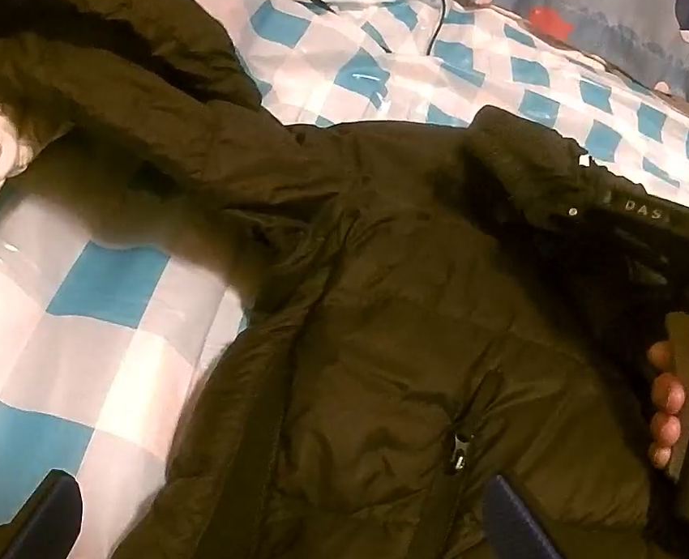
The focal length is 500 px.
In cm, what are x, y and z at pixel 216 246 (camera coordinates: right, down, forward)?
(-7.8, -2.1, 30.1)

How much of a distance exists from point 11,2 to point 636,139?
30.28 inches

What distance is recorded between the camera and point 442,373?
0.775 ft

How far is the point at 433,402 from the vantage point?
226mm

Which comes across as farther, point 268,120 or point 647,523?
point 268,120

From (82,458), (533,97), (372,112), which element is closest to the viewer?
(82,458)

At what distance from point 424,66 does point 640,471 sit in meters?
0.484

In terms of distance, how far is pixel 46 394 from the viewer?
205 millimetres

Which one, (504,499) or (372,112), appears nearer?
(504,499)

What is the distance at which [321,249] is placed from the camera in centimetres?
27.2

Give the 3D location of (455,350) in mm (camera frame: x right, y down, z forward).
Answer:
(56, 35, 248)

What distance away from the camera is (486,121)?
48.5cm

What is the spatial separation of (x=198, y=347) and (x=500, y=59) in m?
0.621

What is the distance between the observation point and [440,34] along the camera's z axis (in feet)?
2.213

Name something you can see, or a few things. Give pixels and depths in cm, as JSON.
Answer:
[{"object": "black puffer jacket", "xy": [362, 374], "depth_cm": 22.0}]

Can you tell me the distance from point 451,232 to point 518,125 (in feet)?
0.740

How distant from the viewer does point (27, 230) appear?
24.6 cm

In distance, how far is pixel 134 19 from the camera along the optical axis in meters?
0.213
